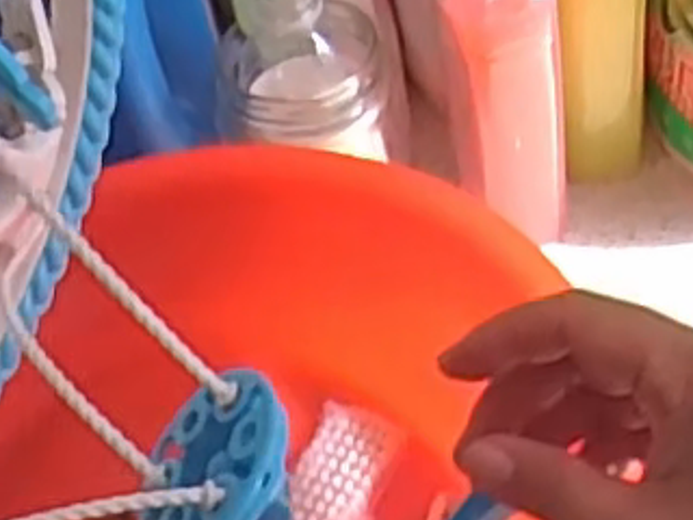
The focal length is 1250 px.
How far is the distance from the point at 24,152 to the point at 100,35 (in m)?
0.053

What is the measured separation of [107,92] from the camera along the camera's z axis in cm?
49.2

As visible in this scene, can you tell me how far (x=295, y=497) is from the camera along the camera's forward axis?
55.8 centimetres

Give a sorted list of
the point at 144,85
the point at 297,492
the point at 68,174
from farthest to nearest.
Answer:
the point at 144,85 > the point at 297,492 > the point at 68,174

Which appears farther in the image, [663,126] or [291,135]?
[663,126]

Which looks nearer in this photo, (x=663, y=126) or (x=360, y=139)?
(x=360, y=139)

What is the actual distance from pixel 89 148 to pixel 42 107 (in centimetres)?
4.1

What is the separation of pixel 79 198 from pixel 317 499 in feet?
0.545

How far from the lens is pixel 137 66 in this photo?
0.607 metres

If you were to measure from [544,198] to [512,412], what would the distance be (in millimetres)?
302

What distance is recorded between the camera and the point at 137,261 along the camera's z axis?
21.73 inches

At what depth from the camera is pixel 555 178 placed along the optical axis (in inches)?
25.17

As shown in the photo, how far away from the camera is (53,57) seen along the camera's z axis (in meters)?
0.471

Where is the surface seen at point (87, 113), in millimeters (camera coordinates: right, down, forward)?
(-100, -57, 494)

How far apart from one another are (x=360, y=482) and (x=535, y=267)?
128mm

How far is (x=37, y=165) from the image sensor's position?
0.489m

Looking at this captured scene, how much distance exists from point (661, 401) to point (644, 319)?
0.070 ft

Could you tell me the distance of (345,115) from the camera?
0.589 metres

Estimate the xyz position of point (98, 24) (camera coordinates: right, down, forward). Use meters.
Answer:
(-0.093, -0.088, 0.473)

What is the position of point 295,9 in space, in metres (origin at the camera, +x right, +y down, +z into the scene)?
(-0.023, -0.113, 0.561)

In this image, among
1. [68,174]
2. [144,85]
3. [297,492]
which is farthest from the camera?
[144,85]

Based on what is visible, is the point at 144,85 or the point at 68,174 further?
the point at 144,85

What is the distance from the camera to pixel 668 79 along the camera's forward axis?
0.642 meters
